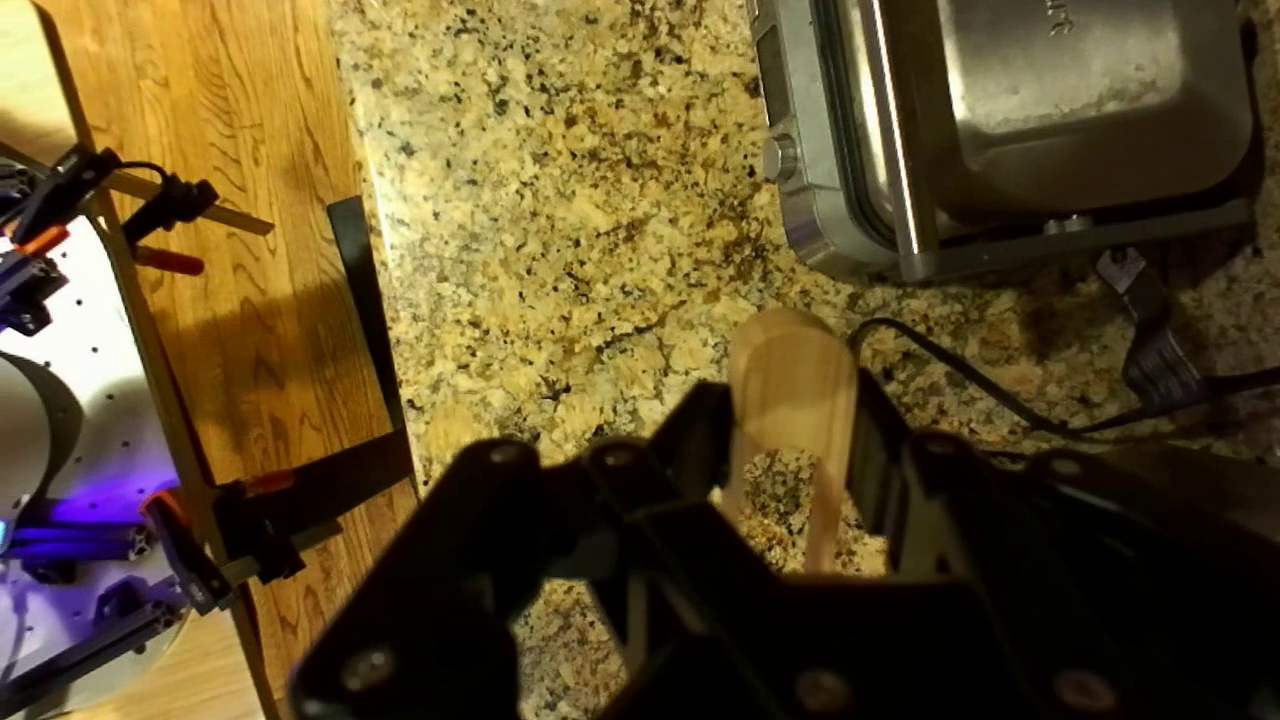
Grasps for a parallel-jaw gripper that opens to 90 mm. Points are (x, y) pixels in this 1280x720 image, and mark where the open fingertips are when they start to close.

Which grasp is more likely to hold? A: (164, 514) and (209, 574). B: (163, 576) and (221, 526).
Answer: B

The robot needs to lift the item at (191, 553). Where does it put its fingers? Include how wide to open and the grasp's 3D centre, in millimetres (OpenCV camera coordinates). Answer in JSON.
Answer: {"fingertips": [[171, 587], [231, 539]], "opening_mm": 63, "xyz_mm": [-354, 161, 586]}

